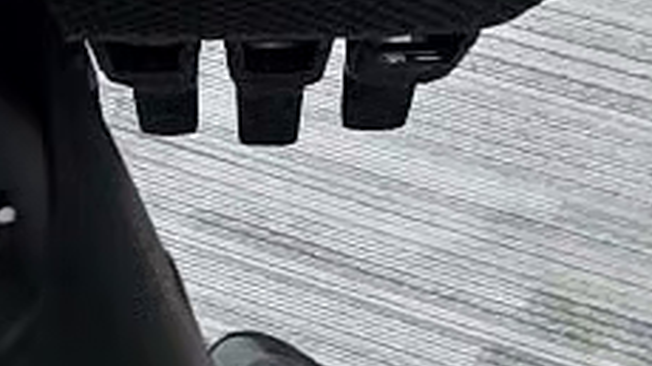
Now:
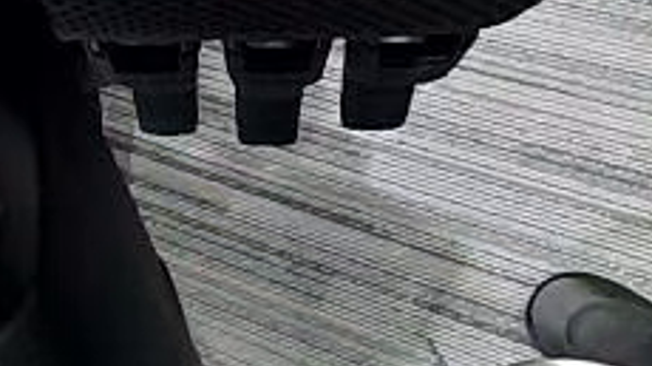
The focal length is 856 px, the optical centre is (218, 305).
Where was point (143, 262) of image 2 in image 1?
on the gripper
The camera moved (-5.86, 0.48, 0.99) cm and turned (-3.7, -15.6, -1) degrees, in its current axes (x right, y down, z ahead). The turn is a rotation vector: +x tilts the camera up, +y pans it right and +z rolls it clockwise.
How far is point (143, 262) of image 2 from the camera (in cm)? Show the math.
Same point in image 1: it moves with the camera, so can't triangulate
Estimated depth ≈ 6.7 cm
